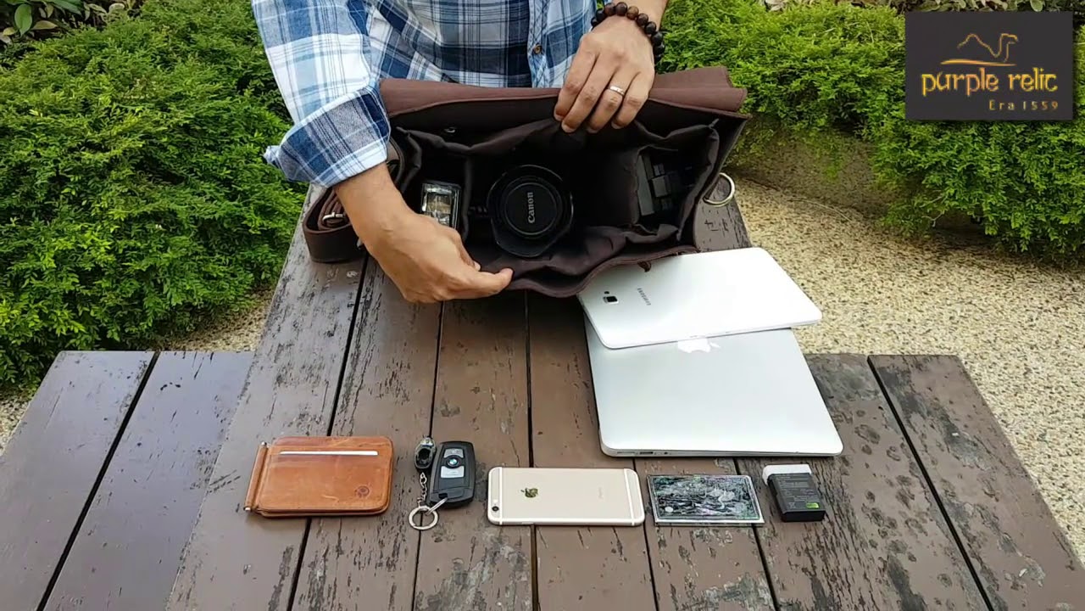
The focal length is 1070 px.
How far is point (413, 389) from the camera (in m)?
1.074
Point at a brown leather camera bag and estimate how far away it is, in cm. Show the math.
Pixel: (583, 161)
Opposite edges: (309, 210), (726, 158)
Apparent span = √((726 − 309)² + (210 − 158)²) = 420 px
Real span ≈ 43.5 cm
Distance from the camera = focal length × real span / apparent span = 1070 × 43.5 / 420 = 110.8 cm
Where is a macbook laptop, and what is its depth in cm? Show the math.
Pixel: (709, 399)
Opposite edges: (595, 390), (825, 406)
Apparent span = √((825 − 595)² + (406 − 390)²) = 231 px
Real span ≈ 22.4 cm
Distance from the camera = focal length × real span / apparent span = 1070 × 22.4 / 231 = 103.8 cm
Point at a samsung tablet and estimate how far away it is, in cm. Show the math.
Pixel: (694, 298)
Opposite edges: (581, 305), (805, 294)
Apparent span = √((805 − 581)² + (305 − 294)²) = 224 px
Real span ≈ 23.7 cm
Distance from the camera = focal length × real span / apparent span = 1070 × 23.7 / 224 = 113.2 cm
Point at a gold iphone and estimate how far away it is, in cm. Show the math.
Pixel: (564, 497)
Opposite edges: (486, 492), (642, 500)
Apparent span = √((642 − 486)² + (500 − 492)²) = 156 px
Real span ≈ 14.0 cm
Distance from the camera = focal length × real span / apparent span = 1070 × 14.0 / 156 = 96.0 cm
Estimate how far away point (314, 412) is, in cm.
104.4
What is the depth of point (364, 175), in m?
1.046
